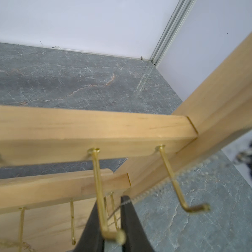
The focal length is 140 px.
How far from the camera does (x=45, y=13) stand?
36.2 centimetres

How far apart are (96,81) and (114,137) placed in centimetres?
35.0

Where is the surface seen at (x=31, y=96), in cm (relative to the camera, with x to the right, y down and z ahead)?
(-19.7, -5.8, 27.4)

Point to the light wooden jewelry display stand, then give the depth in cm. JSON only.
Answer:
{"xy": [38, 128], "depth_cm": 5.7}

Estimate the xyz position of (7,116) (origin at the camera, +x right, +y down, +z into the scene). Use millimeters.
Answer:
(-50, -4, 54)

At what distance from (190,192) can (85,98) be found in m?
0.29

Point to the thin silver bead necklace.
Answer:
(153,191)

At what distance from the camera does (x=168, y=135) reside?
0.08 m

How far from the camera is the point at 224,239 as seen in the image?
0.27 m

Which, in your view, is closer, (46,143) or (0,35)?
(46,143)

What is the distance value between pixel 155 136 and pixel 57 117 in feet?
0.17

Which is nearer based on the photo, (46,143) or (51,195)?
(46,143)

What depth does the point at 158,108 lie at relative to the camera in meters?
0.43

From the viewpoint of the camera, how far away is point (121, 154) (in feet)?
0.27

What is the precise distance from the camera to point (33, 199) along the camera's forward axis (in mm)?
119

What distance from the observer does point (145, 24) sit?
0.53 meters

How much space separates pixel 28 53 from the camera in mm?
344

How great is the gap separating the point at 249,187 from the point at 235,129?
0.42 meters

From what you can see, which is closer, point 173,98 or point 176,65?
point 173,98
